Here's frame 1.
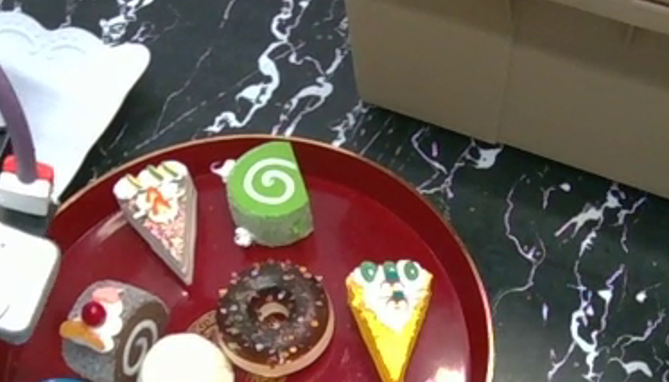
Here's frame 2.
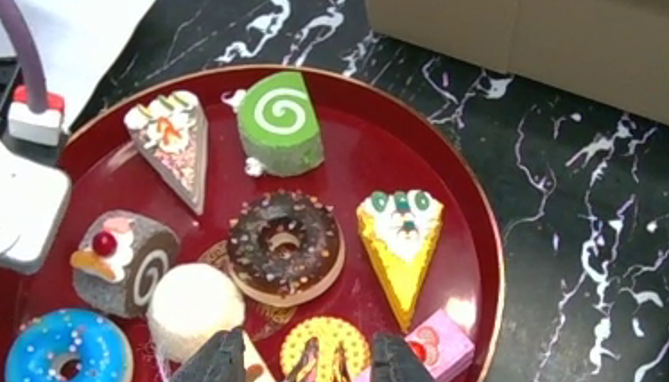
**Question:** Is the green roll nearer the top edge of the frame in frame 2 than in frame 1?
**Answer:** yes

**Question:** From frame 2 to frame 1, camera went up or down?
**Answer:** up

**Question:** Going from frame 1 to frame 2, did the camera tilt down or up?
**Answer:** down

